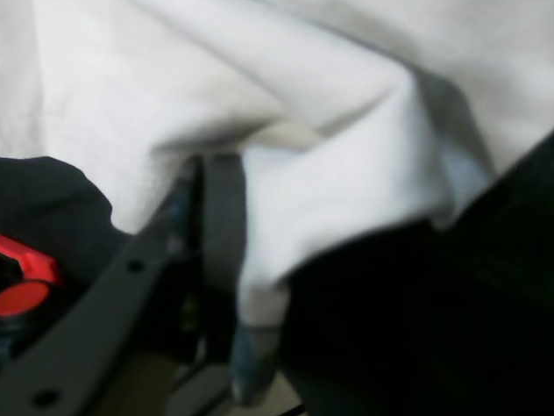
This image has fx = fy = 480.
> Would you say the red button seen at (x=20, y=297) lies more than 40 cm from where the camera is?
nope
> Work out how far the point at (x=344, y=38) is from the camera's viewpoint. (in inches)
3.7 in
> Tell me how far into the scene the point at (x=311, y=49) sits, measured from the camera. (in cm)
9.5 cm
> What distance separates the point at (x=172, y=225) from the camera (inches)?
3.6 in
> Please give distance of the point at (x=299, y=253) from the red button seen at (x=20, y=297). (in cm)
15.6 cm
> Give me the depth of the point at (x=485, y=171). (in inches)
3.5 in
